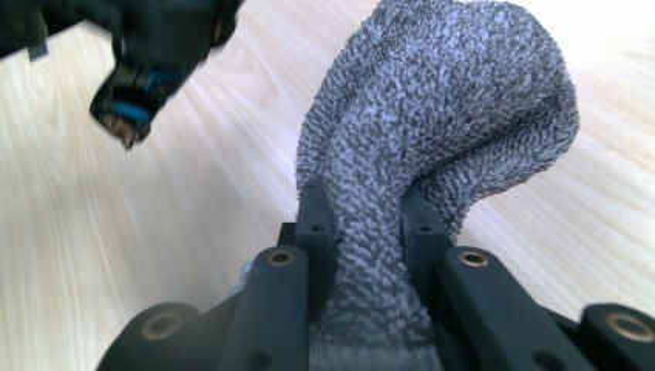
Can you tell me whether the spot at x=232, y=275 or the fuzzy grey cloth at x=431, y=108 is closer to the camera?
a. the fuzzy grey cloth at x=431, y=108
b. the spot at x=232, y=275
a
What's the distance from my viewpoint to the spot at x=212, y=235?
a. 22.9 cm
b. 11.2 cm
a
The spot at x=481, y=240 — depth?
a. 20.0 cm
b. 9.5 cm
a
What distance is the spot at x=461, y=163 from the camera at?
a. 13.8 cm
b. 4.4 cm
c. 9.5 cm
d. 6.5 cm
c
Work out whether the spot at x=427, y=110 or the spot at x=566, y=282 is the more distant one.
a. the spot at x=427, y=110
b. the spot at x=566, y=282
b
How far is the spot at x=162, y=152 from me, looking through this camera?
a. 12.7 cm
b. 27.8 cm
b
